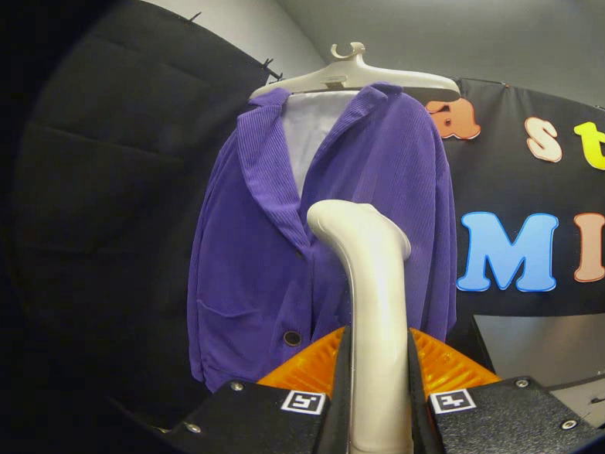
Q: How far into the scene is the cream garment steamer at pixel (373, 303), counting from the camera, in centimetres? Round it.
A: roughly 12 cm
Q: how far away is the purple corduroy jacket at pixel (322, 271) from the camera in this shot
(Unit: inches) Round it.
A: roughly 10 in
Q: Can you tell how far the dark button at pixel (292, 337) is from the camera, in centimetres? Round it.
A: roughly 27 cm
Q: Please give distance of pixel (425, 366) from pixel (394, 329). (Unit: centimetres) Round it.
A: roughly 3 cm
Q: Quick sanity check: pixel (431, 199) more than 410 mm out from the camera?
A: no
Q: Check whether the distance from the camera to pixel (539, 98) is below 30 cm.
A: no
